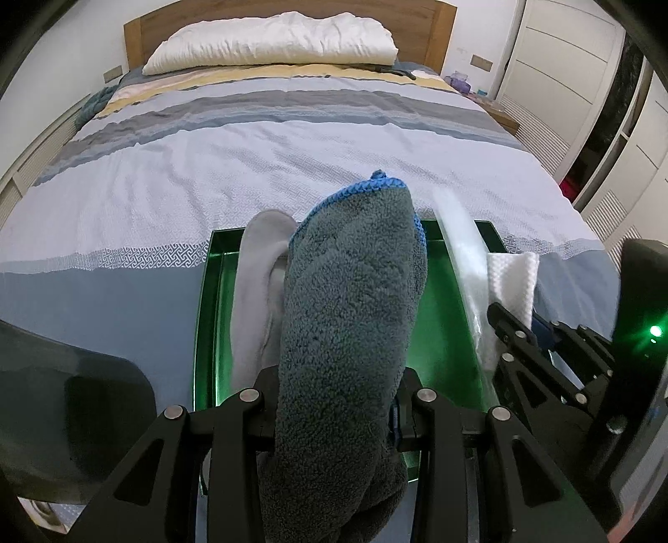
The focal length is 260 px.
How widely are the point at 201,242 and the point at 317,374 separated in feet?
0.735

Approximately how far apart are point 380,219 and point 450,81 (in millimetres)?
1567

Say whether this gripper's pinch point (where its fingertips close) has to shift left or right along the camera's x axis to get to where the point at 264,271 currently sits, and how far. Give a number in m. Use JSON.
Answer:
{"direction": "left", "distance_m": 0.047}

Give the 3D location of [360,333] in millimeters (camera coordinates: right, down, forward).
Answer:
(7, 14, 73)

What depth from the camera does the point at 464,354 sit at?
200mm

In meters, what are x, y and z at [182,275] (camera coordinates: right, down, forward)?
(-0.146, -0.008, 0.216)

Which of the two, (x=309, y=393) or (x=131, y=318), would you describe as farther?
(x=131, y=318)

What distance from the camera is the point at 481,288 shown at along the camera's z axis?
7.73 inches

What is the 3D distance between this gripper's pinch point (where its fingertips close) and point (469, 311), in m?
0.130

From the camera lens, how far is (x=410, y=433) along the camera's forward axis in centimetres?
6.7

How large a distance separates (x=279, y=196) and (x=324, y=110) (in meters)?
0.305

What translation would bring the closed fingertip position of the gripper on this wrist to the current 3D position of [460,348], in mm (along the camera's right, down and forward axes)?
(110, 22, 72)

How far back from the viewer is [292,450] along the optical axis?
64mm

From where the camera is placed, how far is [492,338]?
16.7cm

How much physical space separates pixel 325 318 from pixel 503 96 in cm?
182.0

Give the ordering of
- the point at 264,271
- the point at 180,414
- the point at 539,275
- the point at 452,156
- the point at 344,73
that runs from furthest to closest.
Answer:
the point at 344,73, the point at 452,156, the point at 539,275, the point at 264,271, the point at 180,414

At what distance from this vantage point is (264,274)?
16.8 cm

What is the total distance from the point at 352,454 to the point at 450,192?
29.1 cm

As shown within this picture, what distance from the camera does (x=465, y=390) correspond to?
0.183 m

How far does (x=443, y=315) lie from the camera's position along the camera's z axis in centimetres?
21.9

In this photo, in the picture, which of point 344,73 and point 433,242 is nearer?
point 433,242

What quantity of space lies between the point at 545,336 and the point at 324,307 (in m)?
0.160

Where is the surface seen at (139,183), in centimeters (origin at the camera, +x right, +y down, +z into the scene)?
(-29.6, -15.2, 28.5)

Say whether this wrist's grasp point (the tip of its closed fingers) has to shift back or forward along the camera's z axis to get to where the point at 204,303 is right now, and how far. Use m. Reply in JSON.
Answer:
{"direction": "forward", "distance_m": 0.059}

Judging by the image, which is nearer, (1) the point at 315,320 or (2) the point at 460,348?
(1) the point at 315,320

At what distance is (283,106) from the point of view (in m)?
0.452

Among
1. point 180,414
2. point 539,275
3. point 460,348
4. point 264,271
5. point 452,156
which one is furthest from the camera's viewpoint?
point 452,156
